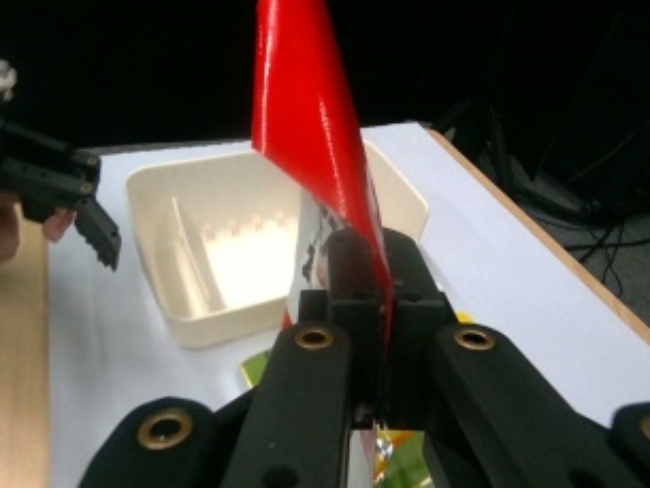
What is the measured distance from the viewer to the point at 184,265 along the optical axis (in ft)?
1.403

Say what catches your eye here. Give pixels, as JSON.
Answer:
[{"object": "white two-compartment tray", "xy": [192, 318]}, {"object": "bag", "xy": [312, 128]}]

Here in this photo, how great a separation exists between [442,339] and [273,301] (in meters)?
0.298

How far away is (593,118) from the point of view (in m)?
1.392

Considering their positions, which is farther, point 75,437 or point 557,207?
point 557,207

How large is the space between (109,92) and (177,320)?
3.941 ft

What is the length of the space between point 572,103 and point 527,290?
112.7 cm

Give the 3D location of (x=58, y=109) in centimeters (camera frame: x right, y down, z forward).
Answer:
(-75.0, -37.8, 129.1)

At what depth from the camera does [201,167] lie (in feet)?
1.343

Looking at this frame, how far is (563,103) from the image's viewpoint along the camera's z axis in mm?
1381

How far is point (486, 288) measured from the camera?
1.512 feet

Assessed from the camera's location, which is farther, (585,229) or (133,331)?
(585,229)

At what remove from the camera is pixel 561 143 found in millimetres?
1498

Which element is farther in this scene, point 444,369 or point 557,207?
point 557,207

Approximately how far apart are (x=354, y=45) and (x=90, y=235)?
1342 millimetres

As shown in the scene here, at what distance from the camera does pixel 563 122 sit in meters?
1.400

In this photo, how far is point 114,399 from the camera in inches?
13.24

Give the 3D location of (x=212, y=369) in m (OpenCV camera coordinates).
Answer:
(-0.089, 0.099, 0.363)
